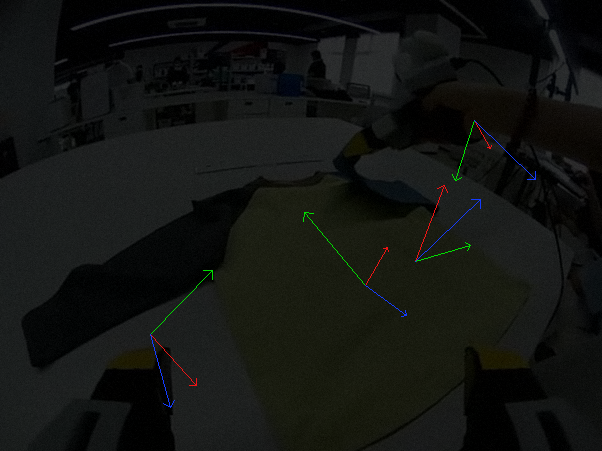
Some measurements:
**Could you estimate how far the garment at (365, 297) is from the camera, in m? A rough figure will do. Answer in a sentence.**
From the lens, the garment at (365, 297) is about 0.25 m away.

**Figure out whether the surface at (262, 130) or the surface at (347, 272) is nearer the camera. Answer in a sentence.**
Comparing the surface at (347, 272) and the surface at (262, 130), the smaller distance from the camera belongs to the surface at (347, 272).

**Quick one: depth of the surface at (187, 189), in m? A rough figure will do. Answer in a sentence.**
The picture puts the surface at (187, 189) at a depth of 0.43 m.

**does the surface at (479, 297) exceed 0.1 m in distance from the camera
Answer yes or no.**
yes

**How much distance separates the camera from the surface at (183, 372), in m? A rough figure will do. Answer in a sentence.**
From the lens, the surface at (183, 372) is about 0.16 m away.

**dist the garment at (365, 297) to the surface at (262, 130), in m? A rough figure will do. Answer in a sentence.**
Going straight from the garment at (365, 297) to the surface at (262, 130) covers 0.76 m.

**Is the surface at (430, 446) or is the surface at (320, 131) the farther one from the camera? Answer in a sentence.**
When the surface at (430, 446) and the surface at (320, 131) are compared by camera distance, the farther is the surface at (320, 131).

